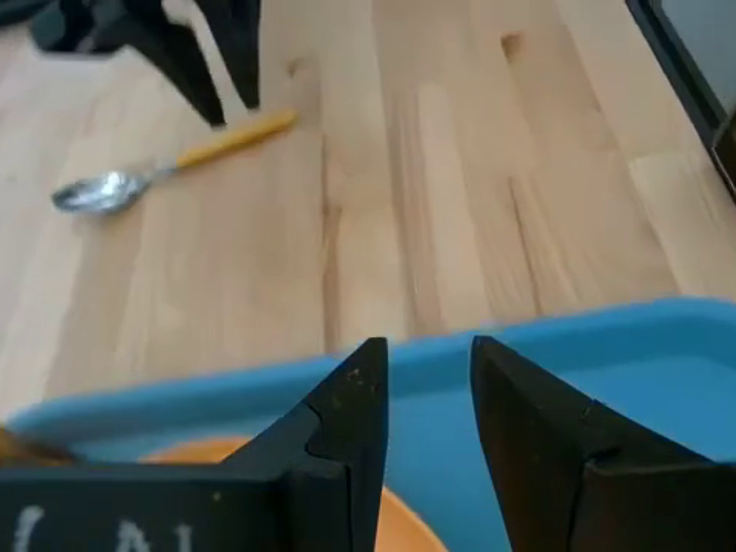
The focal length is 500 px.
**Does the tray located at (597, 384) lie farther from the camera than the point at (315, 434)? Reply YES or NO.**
YES

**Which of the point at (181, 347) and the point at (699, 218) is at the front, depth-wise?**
the point at (699, 218)

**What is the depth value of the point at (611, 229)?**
27.1 centimeters

